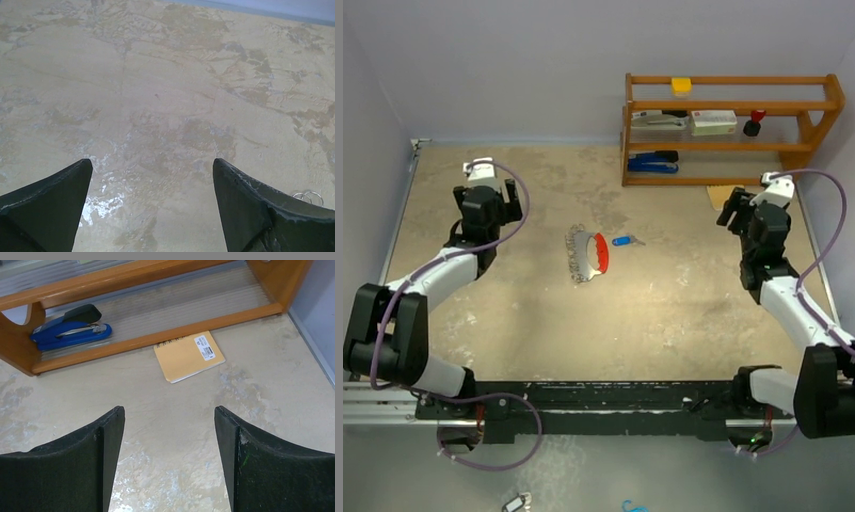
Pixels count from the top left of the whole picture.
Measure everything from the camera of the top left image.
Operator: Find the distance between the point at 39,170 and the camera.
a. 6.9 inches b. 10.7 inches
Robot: b
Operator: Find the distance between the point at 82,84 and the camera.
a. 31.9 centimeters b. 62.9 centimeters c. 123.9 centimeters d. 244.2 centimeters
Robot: a
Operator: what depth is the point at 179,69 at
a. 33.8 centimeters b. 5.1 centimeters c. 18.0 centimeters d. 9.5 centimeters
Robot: a
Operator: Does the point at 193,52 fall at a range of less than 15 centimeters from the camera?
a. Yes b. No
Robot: b
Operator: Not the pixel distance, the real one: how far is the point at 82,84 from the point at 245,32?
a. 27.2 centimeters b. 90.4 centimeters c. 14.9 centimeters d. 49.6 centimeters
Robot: a
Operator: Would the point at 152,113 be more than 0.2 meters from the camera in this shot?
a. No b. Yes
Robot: b
